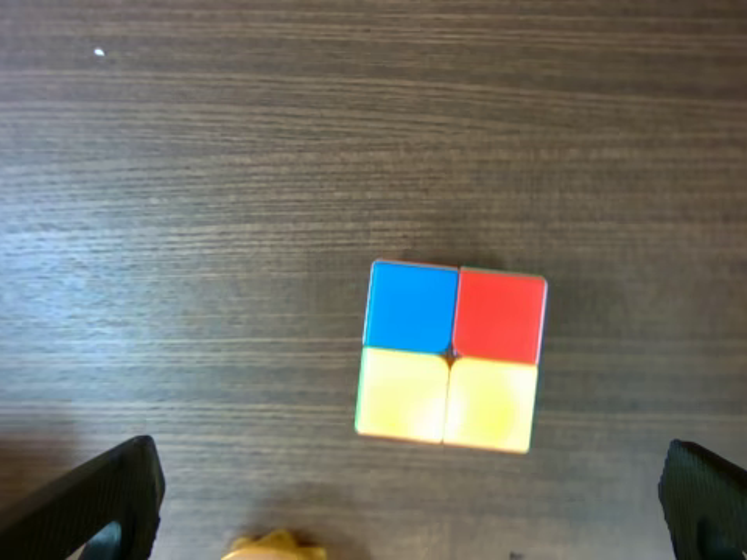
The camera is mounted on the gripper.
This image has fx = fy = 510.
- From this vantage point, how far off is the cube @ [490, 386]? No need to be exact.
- roughly 6 in
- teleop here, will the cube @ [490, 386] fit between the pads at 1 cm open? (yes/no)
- no
